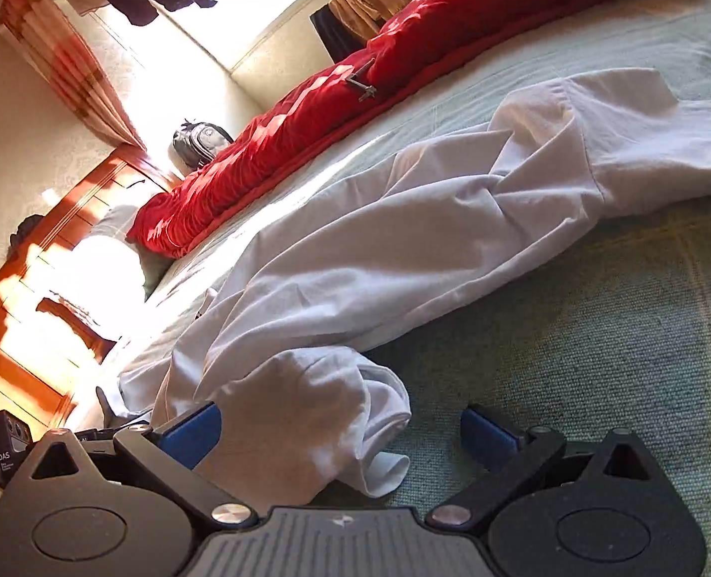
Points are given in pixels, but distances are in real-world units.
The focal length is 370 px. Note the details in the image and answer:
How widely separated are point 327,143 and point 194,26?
240.1 centimetres

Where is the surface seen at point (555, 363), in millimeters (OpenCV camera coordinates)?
(77, 27, 126)

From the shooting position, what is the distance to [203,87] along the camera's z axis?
2094 mm

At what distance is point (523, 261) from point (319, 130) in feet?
2.246

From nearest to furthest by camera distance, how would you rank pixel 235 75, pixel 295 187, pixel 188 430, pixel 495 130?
pixel 188 430
pixel 495 130
pixel 295 187
pixel 235 75

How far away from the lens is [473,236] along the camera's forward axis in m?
0.142

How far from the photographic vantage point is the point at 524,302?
15.3 cm

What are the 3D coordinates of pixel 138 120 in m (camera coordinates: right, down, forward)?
(-1.101, -0.899, 1.550)

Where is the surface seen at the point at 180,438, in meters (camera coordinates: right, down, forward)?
(-0.050, 0.042, 0.092)

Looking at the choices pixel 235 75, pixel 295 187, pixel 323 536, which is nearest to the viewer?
pixel 323 536

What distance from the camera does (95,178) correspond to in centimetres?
131.3

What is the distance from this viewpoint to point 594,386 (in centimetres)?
10.9

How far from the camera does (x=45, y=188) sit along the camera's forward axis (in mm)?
1145

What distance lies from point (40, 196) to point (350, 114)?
138.2 cm

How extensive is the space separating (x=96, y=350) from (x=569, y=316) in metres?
1.417

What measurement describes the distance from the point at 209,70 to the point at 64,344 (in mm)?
2104

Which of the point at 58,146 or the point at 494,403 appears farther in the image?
the point at 58,146

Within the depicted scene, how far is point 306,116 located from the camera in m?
0.725

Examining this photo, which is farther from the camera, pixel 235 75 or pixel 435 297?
pixel 235 75

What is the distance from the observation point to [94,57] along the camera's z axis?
3.927 feet

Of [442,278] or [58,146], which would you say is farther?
[58,146]

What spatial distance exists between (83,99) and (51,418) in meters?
1.437

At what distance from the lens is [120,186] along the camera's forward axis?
1.382m
